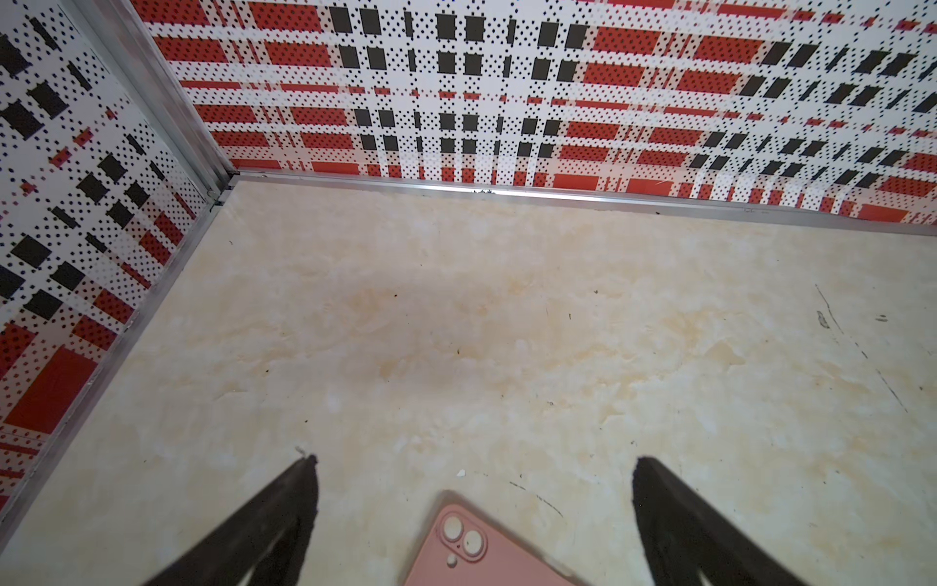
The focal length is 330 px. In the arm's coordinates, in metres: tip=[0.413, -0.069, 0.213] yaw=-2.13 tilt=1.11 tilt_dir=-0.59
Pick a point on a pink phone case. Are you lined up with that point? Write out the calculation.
Pink phone case: at (502, 564)
Spot straight below the gripper: (458, 526)
Gap right in the image ≈ 0.033 m
Gap up in the image ≈ -0.023 m
Image right, in the arm's axes = (cos(yaw), sin(yaw)) = (cos(-2.13), sin(-2.13)) = (-0.531, -0.848)
Image up, in the arm's axes = (-sin(yaw), cos(yaw)) = (0.848, -0.531)
Move = gap right · image right + gap up · image up = 0.033 · (-0.531, -0.848) + (-0.023) · (0.848, -0.531) = (-0.037, -0.016) m
New position = tip + move = (0.413, -0.069) + (-0.037, -0.016) = (0.376, -0.085) m
Distance to move = √((-0.037)² + (-0.016)²) = 0.040 m
Lined up (within 0.02 m)? 0.040 ≥ 0.02, so no
